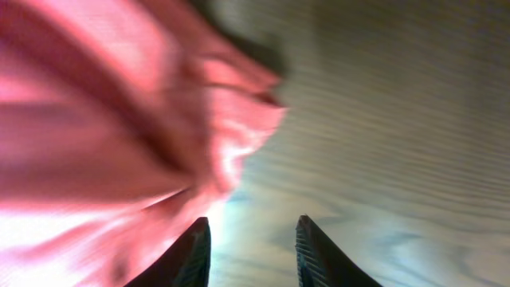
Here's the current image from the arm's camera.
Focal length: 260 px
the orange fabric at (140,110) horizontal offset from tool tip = left: 7.1 centimetres
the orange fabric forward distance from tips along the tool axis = 8.4 centimetres
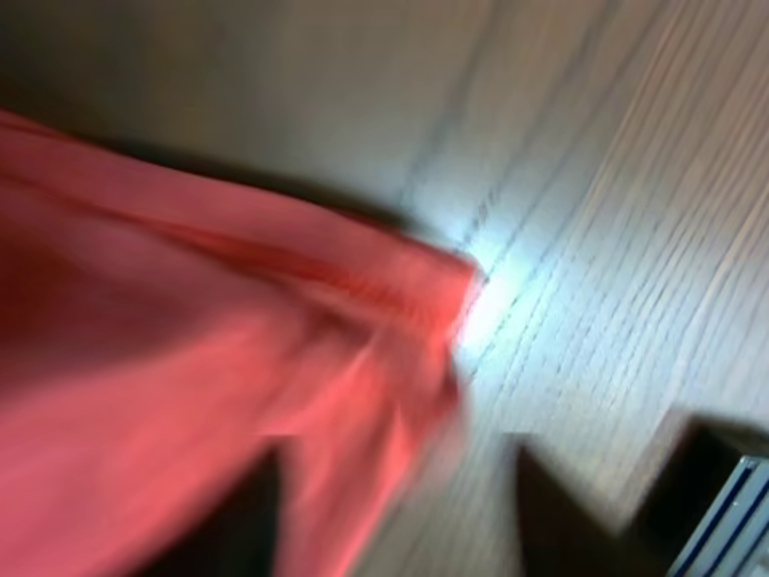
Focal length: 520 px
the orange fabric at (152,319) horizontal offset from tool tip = left: 5.5 centimetres
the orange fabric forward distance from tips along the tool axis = 3.1 centimetres
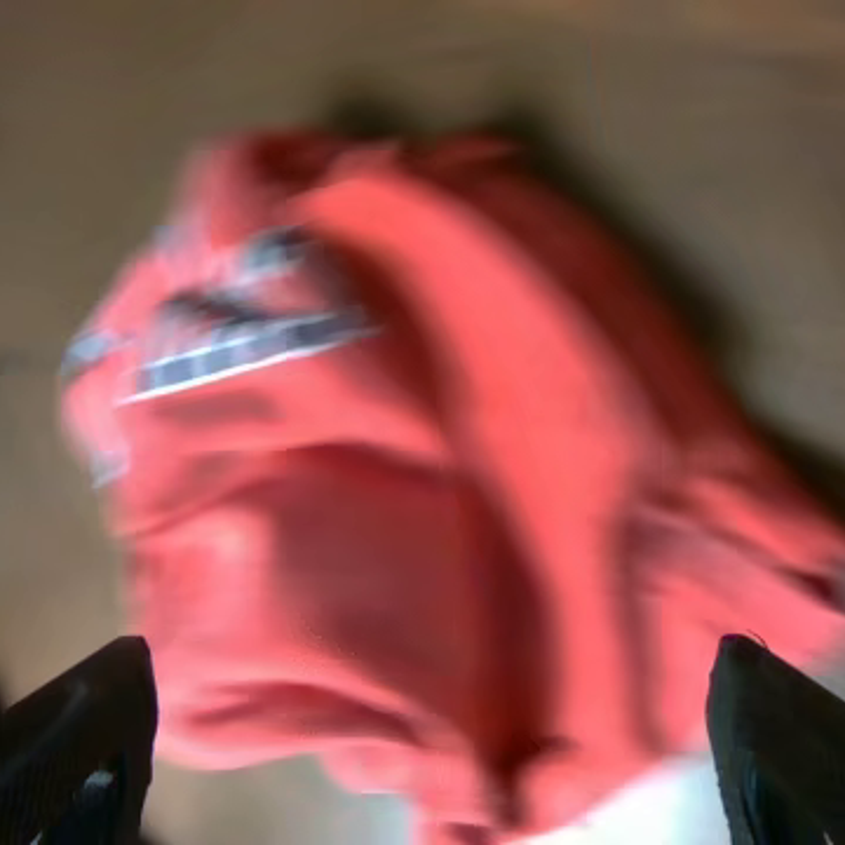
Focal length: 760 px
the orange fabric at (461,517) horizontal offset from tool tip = right: 0.8 centimetres
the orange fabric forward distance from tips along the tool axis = 9.5 centimetres
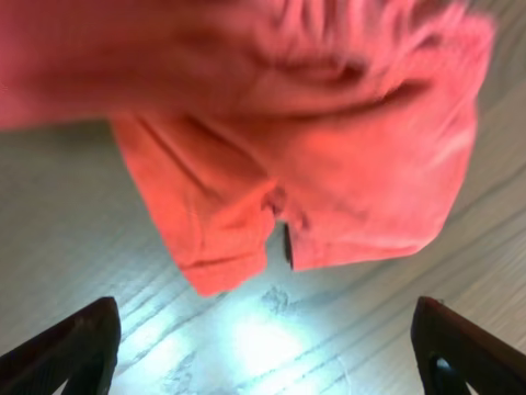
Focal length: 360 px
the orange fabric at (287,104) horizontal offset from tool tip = right: 1.1 centimetres
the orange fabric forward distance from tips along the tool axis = 11.4 centimetres
